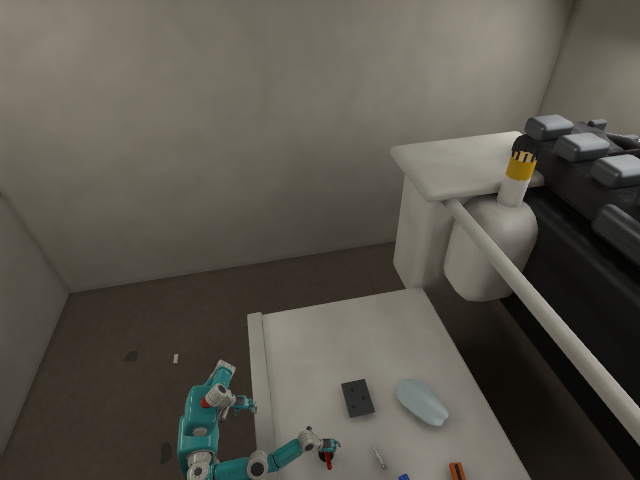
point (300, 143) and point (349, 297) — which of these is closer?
point (300, 143)

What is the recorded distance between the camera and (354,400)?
186.1cm

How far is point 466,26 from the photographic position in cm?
271.3

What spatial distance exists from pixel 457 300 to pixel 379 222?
103.7cm

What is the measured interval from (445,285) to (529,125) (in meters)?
1.081

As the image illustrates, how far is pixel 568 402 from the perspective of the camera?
2578 millimetres

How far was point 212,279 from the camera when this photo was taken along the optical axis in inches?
141.09

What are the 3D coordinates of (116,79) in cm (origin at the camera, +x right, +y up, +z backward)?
(-134.8, 106.3, -247.2)

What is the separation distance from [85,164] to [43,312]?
1306 millimetres

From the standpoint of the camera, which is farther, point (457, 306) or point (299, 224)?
point (299, 224)

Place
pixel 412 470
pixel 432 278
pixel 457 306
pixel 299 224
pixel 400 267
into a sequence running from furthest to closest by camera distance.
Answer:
pixel 299 224
pixel 457 306
pixel 400 267
pixel 432 278
pixel 412 470

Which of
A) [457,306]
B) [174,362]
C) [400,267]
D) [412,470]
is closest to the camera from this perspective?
[412,470]

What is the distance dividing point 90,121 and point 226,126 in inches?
36.22

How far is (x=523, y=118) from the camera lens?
3306 mm

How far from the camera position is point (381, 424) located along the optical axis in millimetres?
1799

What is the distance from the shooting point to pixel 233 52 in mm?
2512

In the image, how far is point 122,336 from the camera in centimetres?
310.6

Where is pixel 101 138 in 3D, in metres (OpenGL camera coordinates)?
(-1.573, 0.731, -2.687)

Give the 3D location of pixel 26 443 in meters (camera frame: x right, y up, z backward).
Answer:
(-1.944, -1.348, -2.472)

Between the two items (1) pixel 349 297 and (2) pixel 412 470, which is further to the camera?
(1) pixel 349 297

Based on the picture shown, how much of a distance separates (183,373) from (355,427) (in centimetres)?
159.5

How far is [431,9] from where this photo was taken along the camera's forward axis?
259.4 centimetres

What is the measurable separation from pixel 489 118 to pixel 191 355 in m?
3.181
